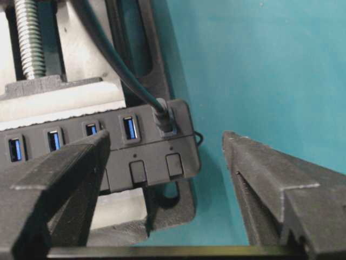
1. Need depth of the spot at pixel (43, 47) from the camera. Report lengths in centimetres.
Approx. 25.8 centimetres.
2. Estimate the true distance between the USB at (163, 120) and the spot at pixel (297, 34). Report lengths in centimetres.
Approx. 15.5 centimetres.
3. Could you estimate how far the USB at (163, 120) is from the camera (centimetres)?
Approx. 17.2 centimetres.
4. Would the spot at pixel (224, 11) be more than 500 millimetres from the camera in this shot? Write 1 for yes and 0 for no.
0
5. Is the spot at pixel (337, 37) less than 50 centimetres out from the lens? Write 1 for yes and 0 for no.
1
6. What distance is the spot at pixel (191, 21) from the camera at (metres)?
Approx. 0.267 metres.
